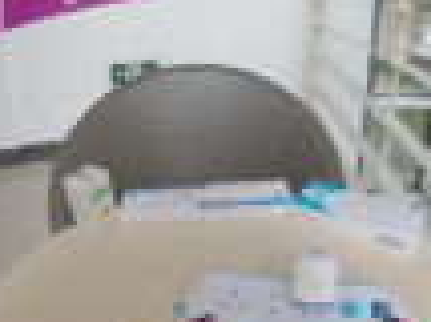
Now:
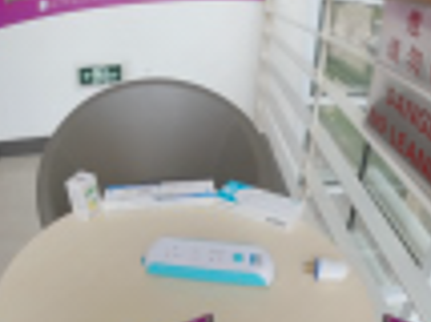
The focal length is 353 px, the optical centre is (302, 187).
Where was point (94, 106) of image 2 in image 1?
[120, 97]
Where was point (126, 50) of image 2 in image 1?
[163, 45]
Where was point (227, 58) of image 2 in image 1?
[274, 53]
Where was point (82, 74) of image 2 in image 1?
[115, 72]
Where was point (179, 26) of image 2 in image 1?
[220, 19]
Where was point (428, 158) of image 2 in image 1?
out of view
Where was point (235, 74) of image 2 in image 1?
[286, 70]
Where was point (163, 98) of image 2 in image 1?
[206, 86]
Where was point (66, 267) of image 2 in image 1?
[57, 311]
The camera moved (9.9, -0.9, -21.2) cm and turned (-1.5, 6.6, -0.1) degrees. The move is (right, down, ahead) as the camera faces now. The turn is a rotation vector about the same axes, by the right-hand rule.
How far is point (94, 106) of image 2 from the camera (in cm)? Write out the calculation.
Same point in image 1: (120, 97)
Lens distortion: too large to triangulate
Estimated depth ≈ 105.9 cm
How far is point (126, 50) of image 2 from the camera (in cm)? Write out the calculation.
Same point in image 1: (163, 45)
Lens distortion: too large to triangulate
Estimated depth ≈ 200.4 cm
